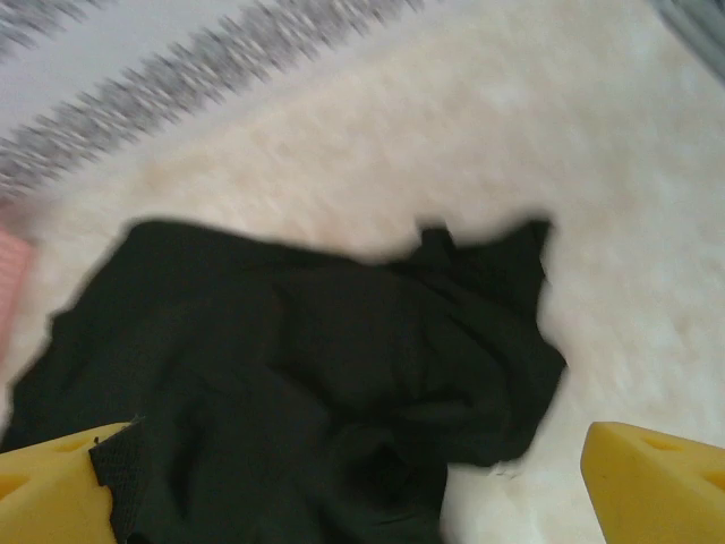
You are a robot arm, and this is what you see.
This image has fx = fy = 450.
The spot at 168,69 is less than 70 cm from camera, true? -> yes
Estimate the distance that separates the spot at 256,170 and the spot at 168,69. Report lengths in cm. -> roughly 13.9 cm
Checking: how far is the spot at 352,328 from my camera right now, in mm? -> roughly 322 mm
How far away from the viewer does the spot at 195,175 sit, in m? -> roughly 0.518 m
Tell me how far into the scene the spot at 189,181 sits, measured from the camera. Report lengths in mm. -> roughly 515 mm
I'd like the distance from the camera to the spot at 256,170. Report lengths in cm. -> roughly 48.5 cm
